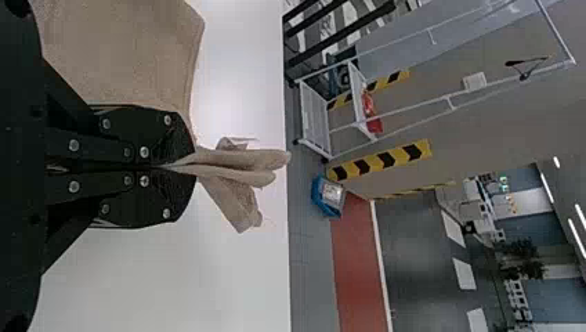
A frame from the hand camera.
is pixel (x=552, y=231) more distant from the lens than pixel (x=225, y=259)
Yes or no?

yes

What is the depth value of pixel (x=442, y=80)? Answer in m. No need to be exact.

Roughly 2.1 metres.

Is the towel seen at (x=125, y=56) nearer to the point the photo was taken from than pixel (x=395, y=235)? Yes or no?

yes

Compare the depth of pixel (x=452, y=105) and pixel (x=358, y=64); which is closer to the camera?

Pixel (x=452, y=105).

